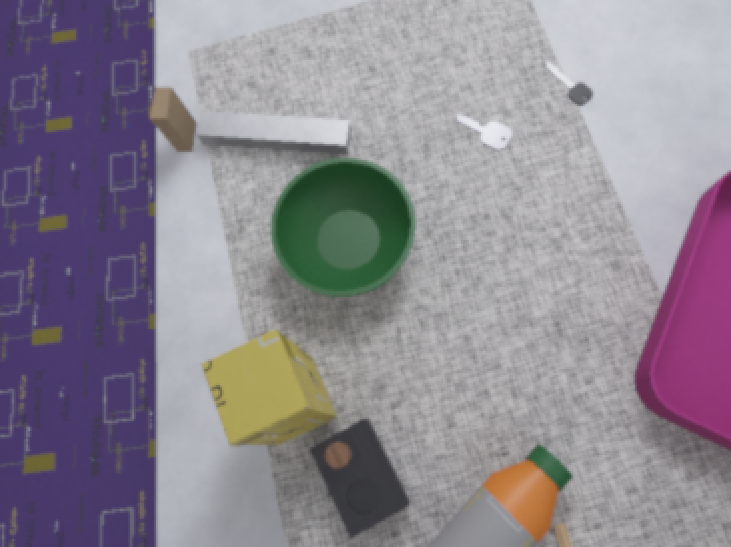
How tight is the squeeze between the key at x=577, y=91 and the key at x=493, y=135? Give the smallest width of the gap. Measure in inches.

Roughly 2.4 in

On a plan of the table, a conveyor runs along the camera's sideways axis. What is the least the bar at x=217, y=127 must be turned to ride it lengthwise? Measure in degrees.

Roughly 7°

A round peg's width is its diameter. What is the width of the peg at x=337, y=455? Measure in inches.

Roughly 0.6 in

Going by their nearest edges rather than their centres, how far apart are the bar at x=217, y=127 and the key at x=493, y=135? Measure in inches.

Roughly 3.6 in

